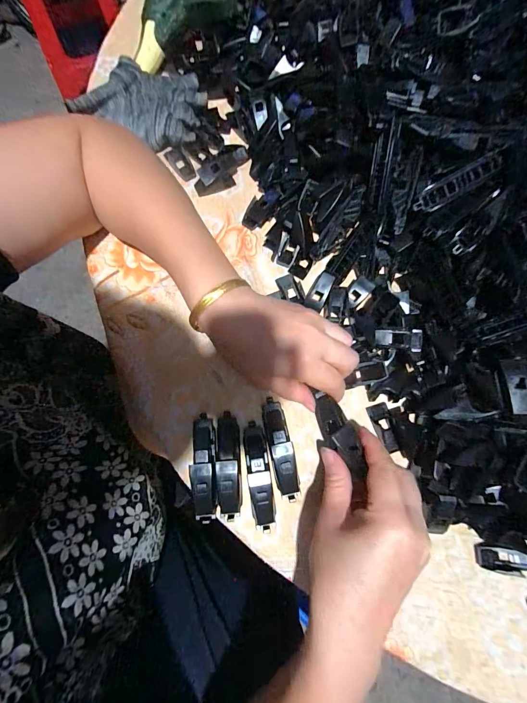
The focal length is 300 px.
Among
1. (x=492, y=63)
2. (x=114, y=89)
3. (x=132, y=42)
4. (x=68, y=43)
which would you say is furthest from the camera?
(x=68, y=43)

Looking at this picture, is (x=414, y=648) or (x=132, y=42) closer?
(x=414, y=648)

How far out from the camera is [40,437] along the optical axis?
22.2 centimetres

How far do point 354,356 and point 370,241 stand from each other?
0.128 metres

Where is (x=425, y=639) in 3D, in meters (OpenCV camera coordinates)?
(0.123, 0.219, 0.229)

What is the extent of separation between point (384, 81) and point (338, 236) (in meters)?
0.139

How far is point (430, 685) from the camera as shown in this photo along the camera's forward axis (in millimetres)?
780

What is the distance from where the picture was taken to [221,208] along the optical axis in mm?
314

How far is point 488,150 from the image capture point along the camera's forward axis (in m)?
0.260

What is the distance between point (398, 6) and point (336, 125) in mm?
122

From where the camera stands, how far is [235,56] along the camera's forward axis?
13.40 inches

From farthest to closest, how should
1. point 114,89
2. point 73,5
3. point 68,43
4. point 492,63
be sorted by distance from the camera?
1. point 68,43
2. point 73,5
3. point 114,89
4. point 492,63

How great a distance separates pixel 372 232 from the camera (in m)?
0.287

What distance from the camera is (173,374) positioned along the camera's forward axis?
10.77 inches

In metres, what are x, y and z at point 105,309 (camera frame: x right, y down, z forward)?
(-0.151, -0.040, 0.286)

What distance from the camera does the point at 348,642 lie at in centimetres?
16.7

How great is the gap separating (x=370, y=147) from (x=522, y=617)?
40.7 centimetres

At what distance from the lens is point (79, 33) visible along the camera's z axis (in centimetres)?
108.8

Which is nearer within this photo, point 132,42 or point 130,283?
point 130,283

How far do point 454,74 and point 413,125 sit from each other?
0.169ft

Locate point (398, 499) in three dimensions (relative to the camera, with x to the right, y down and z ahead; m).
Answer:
(0.085, 0.093, 0.189)

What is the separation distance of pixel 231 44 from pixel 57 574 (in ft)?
1.778

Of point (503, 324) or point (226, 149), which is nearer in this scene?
point (503, 324)
